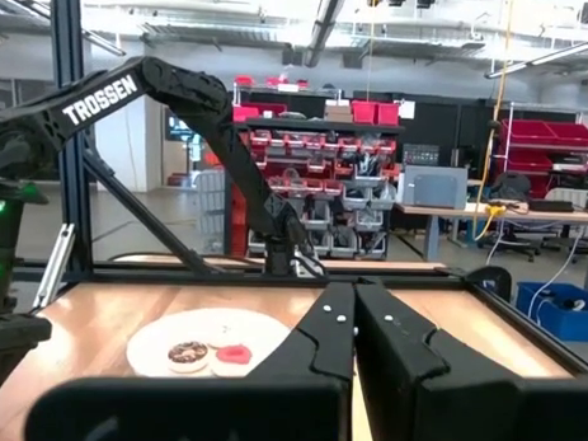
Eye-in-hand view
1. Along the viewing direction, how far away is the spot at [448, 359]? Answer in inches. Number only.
2.5
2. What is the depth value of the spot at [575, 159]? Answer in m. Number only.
3.350
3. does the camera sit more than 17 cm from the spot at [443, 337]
no
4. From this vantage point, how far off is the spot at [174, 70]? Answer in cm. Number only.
54.6
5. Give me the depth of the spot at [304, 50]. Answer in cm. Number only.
502.3
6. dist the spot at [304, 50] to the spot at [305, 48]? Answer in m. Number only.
0.036
